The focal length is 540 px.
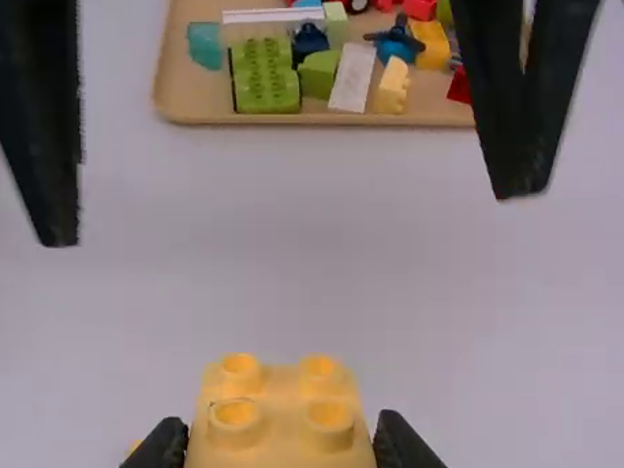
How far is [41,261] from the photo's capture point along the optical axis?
0.384 metres

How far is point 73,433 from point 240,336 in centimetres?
12.0

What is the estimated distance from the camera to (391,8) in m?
0.591

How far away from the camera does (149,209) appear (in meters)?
0.419

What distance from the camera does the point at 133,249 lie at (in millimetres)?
396

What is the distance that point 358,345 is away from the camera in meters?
0.362

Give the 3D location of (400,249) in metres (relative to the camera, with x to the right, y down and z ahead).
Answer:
(0.067, 0.012, 0.412)

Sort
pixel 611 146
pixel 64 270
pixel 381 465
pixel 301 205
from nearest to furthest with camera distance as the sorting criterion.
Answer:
1. pixel 381 465
2. pixel 64 270
3. pixel 301 205
4. pixel 611 146

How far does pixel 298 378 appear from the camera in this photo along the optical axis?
0.107m

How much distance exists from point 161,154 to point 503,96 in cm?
37.7

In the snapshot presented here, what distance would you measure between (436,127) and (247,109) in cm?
17.1

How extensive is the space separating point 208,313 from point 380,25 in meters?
0.375

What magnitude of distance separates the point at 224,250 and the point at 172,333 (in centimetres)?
7.6

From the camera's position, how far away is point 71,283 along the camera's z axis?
14.76 inches

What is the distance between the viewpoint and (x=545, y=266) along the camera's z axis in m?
0.411

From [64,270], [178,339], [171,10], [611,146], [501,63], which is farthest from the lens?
[171,10]

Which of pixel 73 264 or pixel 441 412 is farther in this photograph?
pixel 73 264

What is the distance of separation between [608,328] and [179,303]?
0.301 meters

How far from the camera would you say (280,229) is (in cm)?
41.6

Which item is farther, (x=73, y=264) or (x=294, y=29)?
(x=294, y=29)

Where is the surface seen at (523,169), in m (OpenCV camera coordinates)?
(0.043, -0.013, 0.112)

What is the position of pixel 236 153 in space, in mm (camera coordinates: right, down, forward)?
(-65, -69, 460)
